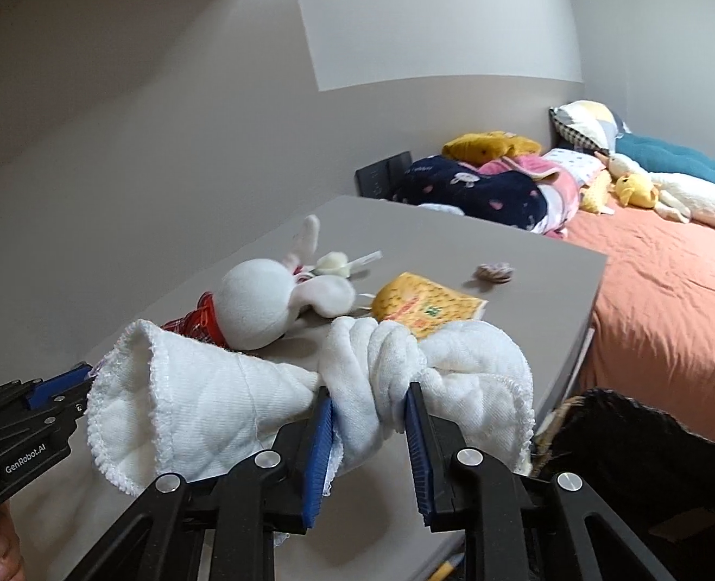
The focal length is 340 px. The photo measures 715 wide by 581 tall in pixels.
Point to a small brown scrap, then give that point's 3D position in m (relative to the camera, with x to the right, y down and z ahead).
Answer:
(494, 272), at (0.138, -0.020, 0.317)

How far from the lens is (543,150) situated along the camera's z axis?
1376 mm

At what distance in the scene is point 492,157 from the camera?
699mm

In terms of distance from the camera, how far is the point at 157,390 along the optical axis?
8.4 cm

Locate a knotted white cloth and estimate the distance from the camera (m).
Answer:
(369, 377), 0.110 m

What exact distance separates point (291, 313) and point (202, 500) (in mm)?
227

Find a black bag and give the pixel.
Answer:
(652, 491)

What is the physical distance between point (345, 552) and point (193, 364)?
14.5 cm

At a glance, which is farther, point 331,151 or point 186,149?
point 331,151

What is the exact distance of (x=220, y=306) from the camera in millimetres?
274

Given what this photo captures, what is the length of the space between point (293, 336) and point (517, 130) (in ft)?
4.09

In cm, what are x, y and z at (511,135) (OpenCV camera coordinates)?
(46.0, -47.9, 85.7)

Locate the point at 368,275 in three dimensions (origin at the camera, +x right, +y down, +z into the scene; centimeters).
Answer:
(1.3, -1.7, 38.4)

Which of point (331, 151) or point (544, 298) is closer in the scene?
point (544, 298)

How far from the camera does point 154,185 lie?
0.41 metres

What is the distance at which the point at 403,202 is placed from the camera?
67.1 cm

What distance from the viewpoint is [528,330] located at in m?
0.26

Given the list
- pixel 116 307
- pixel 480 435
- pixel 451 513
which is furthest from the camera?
pixel 116 307

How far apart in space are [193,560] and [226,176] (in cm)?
52.5

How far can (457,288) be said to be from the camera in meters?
0.33
